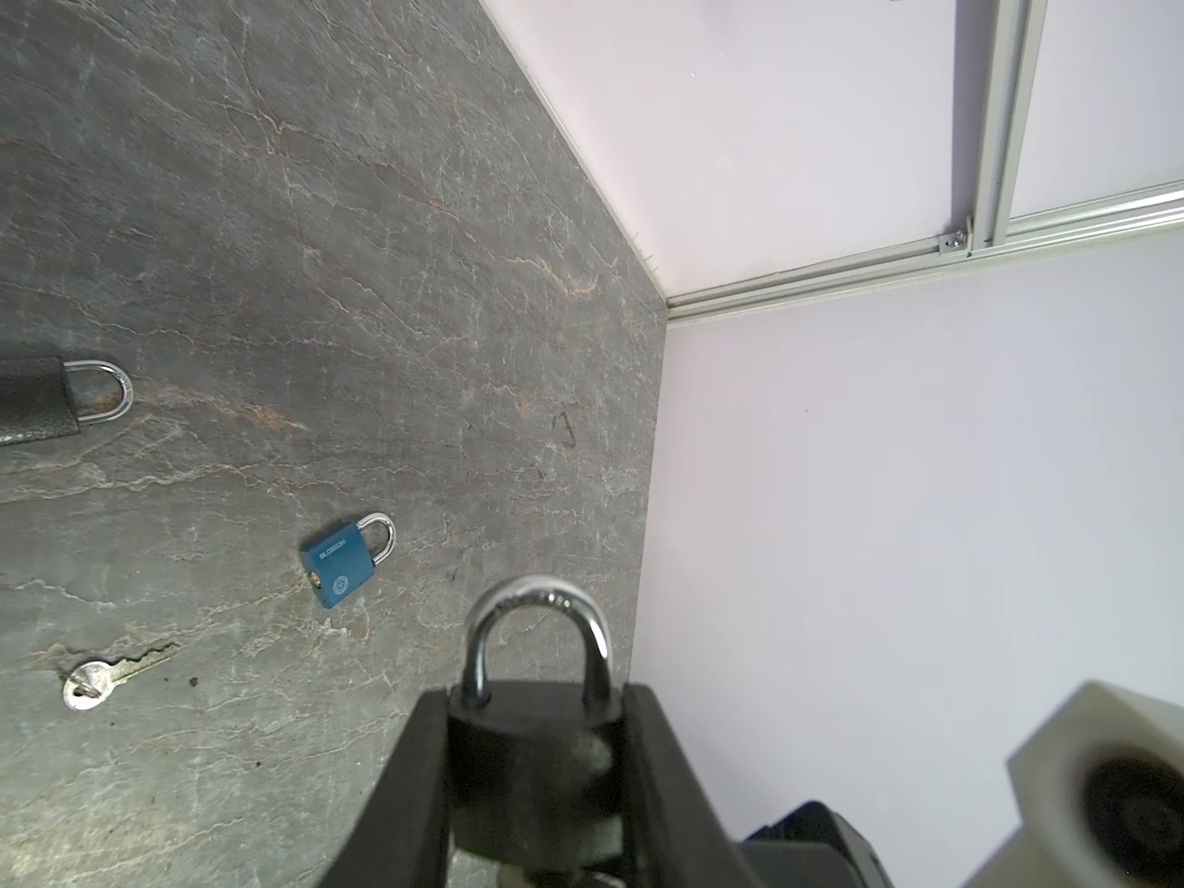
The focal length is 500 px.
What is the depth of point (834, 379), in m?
0.677
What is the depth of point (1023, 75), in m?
0.435
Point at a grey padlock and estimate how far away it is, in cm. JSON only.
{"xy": [24, 400], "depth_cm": 19.8}
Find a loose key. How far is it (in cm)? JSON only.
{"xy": [95, 681], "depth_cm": 21.8}
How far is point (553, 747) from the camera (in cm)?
7.7
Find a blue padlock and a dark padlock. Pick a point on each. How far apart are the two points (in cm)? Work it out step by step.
Blue padlock: at (344, 564), depth ~ 30.4 cm
Dark padlock: at (527, 761), depth ~ 7.7 cm
Gap across the image ~ 11.3 cm
Depth gap = 30.4 - 7.7 = 22.7 cm
Distance = sqrt(gap across the image**2 + depth gap**2) = sqrt(11.3**2 + 22.7**2) = 25.4 cm
